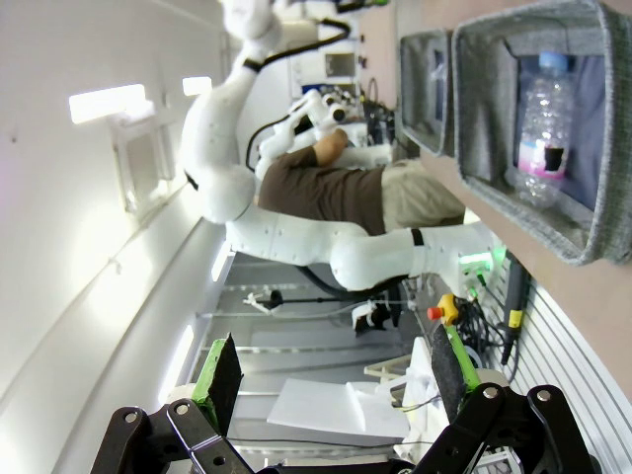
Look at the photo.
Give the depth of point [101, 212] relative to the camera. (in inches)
84.5 in

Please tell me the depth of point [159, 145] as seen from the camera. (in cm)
309.2 cm

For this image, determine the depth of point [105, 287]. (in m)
2.139 m

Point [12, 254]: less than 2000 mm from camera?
yep

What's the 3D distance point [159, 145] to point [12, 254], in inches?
79.6 in

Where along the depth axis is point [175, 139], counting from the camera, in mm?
3454 mm

